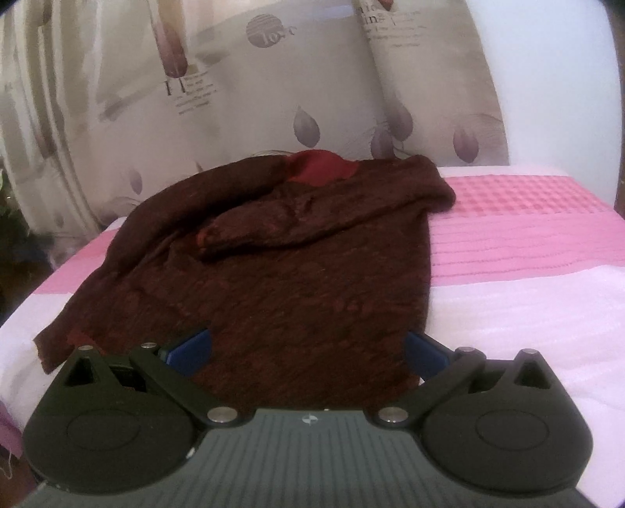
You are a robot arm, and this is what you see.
1. The pink-and-white blanket at (527, 249) vs the beige curtain at (273, 97), which is nearer the lens?
the pink-and-white blanket
2. Which is closer: the spot at pixel (177, 381), the spot at pixel (134, 187)?
the spot at pixel (177, 381)
3. The spot at pixel (489, 421) — depth?
47 millimetres
